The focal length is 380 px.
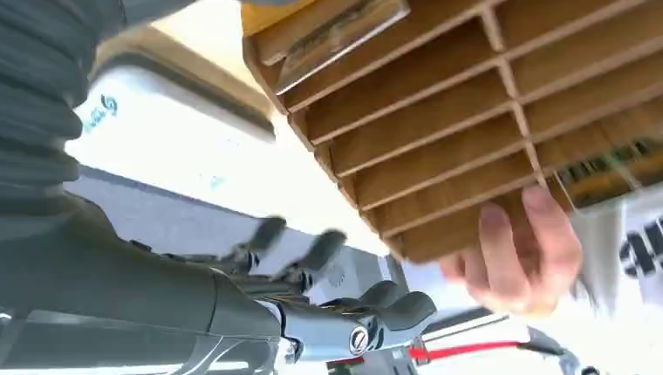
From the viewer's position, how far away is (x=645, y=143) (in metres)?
0.184

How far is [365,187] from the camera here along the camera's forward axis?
0.755 ft

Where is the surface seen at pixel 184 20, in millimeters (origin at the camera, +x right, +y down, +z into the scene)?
(-86, -98, 222)

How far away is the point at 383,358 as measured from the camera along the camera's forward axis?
1.371m

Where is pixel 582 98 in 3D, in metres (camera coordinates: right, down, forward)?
(0.121, -0.043, 0.180)

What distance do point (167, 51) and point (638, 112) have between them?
0.265 metres

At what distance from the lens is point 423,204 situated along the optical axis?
0.236 meters

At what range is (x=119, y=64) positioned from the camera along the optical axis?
215 mm

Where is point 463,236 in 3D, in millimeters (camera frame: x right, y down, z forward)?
(85, 32, 242)

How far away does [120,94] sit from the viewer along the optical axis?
22.1 cm

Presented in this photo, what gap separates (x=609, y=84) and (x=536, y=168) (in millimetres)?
52

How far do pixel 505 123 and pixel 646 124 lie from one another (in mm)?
66

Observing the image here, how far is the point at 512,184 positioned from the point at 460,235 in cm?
4.8

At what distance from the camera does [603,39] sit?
6.26 inches

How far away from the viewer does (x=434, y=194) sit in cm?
23.3

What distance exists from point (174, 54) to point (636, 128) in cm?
26.3

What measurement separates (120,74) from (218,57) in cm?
6.0

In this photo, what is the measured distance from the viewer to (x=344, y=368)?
142.7 cm
